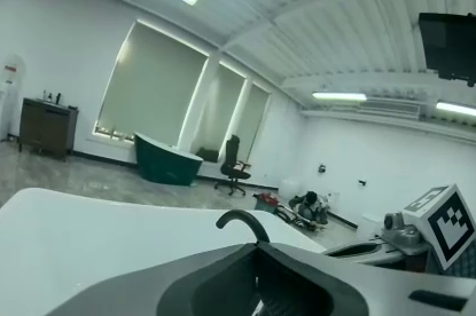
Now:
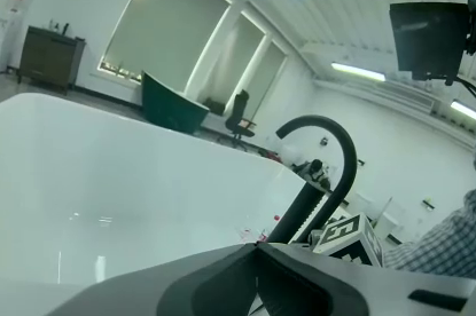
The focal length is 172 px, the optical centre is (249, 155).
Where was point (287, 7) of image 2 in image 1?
[260, 50]
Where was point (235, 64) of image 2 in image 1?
[222, 112]
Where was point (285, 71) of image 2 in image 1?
[270, 109]
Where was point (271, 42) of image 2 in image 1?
[252, 85]
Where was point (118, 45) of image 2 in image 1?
[109, 109]
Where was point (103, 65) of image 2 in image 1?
[98, 129]
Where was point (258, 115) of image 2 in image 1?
[252, 155]
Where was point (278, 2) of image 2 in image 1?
[250, 48]
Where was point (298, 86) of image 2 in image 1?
[286, 120]
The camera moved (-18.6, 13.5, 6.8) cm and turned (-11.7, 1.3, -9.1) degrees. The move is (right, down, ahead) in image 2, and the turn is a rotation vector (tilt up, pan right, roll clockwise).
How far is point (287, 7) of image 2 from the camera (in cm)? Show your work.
In image 1: (260, 50)
Lens distortion: too large to triangulate
Estimated depth ≈ 270.7 cm
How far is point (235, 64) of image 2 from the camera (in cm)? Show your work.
In image 1: (222, 112)
Lens distortion: too large to triangulate
Estimated depth ≈ 355.1 cm
